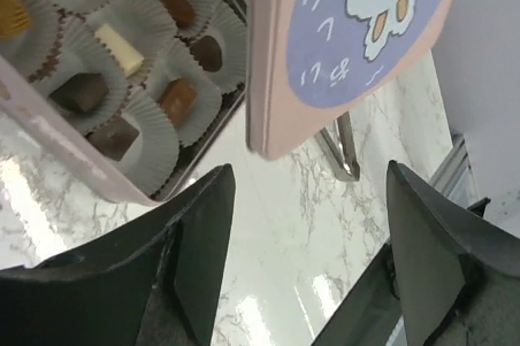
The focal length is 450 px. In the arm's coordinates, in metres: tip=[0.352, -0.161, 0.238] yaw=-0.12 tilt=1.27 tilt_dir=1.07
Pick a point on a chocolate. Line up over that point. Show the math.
Chocolate: pixel (84, 91)
Spot straight below the gripper: (42, 192)
Offset right in the picture ≈ 0.005 m
Offset up in the picture ≈ 0.063 m
Picture right, in the arm's axes = (cos(yaw), sin(yaw)) = (cos(-0.12), sin(-0.12)) = (0.993, -0.120)
Picture up, in the arm's axes = (-sin(yaw), cos(yaw)) = (0.120, 0.993)
Move = offset right × picture right + offset up × picture up = 0.005 × (0.993, -0.120) + 0.063 × (0.120, 0.993) = (0.013, 0.062) m
Goal = tip + move = (0.352, -0.161) + (0.013, 0.062) = (0.365, -0.099) m
Length of the move = √(0.013² + 0.062²) = 0.063 m
Lined up to begin with (within 0.02 m)? 0.063 ≥ 0.02, so no
